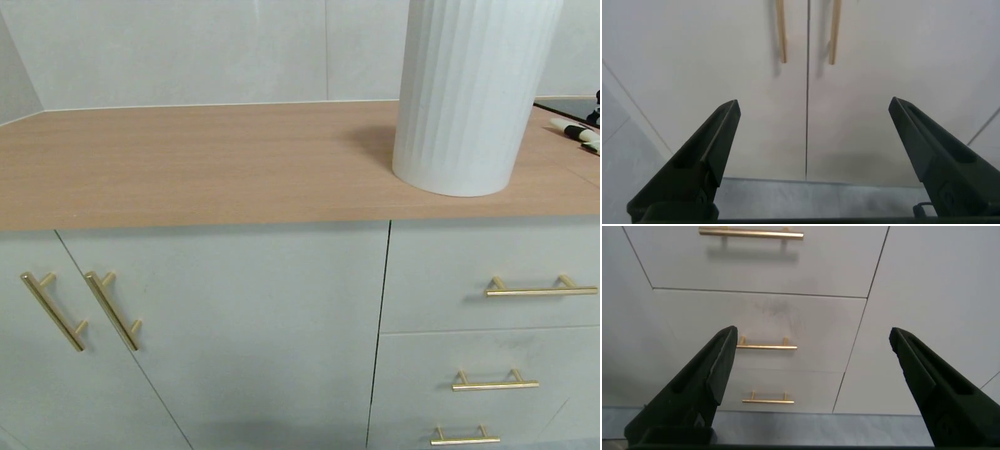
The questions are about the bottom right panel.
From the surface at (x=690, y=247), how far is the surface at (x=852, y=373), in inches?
19.4 in
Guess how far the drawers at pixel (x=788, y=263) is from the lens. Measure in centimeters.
35.3 cm
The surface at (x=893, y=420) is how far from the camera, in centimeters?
76.6 cm
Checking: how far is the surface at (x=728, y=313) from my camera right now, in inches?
16.6 in
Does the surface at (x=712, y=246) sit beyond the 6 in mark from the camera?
yes
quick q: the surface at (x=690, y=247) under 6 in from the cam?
no
